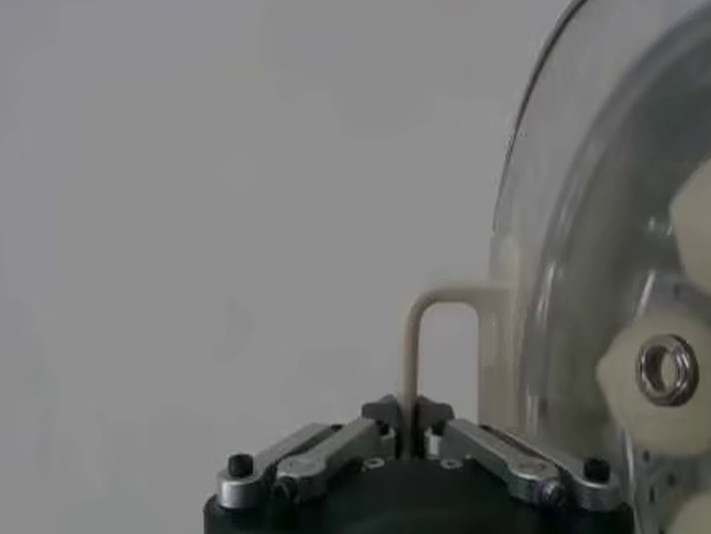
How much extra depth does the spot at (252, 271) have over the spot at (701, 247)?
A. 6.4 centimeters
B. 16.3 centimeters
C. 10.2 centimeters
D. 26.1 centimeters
D. 26.1 centimeters
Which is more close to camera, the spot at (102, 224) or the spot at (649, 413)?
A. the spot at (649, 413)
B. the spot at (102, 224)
A. the spot at (649, 413)
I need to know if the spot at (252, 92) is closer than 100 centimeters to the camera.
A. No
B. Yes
B. Yes
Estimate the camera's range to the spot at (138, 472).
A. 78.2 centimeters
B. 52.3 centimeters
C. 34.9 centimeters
B. 52.3 centimeters
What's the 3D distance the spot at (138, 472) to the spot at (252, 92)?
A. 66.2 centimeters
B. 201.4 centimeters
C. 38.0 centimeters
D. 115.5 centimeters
C. 38.0 centimeters
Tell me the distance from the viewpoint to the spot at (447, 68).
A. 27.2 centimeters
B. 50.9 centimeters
B. 50.9 centimeters
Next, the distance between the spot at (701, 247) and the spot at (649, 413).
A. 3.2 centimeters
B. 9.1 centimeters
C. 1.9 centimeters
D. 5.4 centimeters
B. 9.1 centimeters
